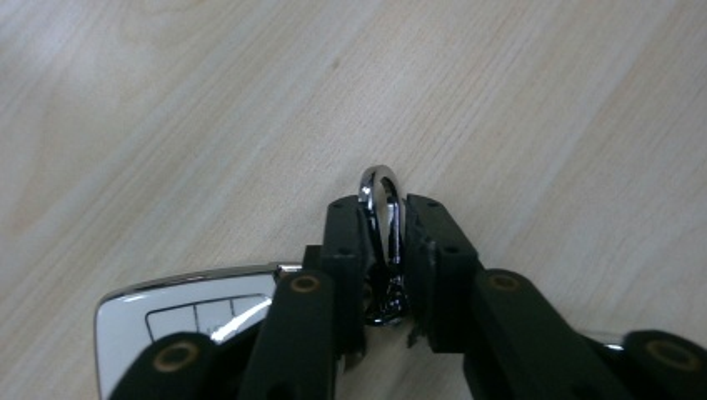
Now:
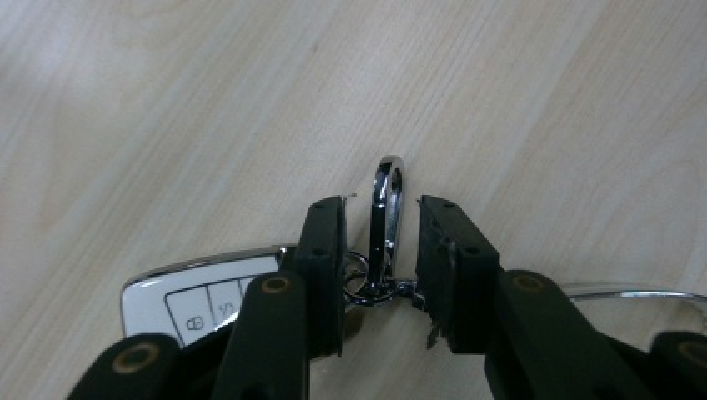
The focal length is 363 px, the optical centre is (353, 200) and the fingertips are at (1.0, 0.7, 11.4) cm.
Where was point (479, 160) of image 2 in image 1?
[500, 201]
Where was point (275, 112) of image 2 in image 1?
[287, 128]
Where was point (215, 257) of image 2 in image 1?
[211, 272]
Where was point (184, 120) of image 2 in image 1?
[186, 127]
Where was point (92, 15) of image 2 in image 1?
[100, 6]
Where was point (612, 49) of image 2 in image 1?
[646, 97]
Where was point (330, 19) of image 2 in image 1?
[354, 36]
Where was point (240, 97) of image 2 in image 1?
[250, 108]
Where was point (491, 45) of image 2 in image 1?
[520, 81]
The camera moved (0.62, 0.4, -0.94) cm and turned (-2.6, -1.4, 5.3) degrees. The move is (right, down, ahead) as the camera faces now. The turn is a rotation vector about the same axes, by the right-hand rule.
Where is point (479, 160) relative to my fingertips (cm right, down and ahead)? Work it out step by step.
Match in image 1: (500, 201)
Lens distortion: small
Without the rotation = (500, 201) rotated by (2.6, 1.4, -5.3) degrees = (509, 170)
Parallax in x = 509 - 479 = 30 px
Pixels from centre = 509 - 353 = 156 px
Depth = (focal length * move right - pixels from centre * move ahead) / parallax = (363 * 0.62 - 156 * (-0.94)) / 30 = (225.06 - (-146.64)) / 30 = 371.7 / 30 = 12.4 cm
Right of the camera = (x - centre x) * depth / focal length = (479 - 353) * 12.4 / 363 = 4.3 cm
Down from the camera = (y - centre y) * depth / focal length = (160 - 200) * 12.4 / 363 = -1.4 cm
Offset = (right, down, depth) - fingertips = (4.3, -1.4, 12.4) - (1.0, 0.7, 11.4) = (3.3, -2.1, 1.0) cm
Between the fingers? no
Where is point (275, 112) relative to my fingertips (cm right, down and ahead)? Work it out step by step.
Match in image 1: (287, 128)
Lens distortion: small
Without the rotation = (287, 128) rotated by (2.6, 1.4, -5.3) degrees = (288, 117)
Parallax in x = 288 - 275 = 13 px
Pixels from centre = 288 - 353 = -65 px
Depth = (focal length * move right - pixels from centre * move ahead) / parallax = (363 * 0.62 - (-65) * (-0.94)) / 13 = (225.06 - 61.1) / 13 = 163.96 / 13 = 12.6 cm
Right of the camera = (x - centre x) * depth / focal length = (275 - 353) * 12.6 / 363 = -2.7 cm
Down from the camera = (y - centre y) * depth / focal length = (112 - 200) * 12.6 / 363 = -3.1 cm
Offset = (right, down, depth) - fingertips = (-2.7, -3.1, 12.6) - (1.0, 0.7, 11.4) = (-3.7, -3.8, 1.2) cm
Between the fingers? no
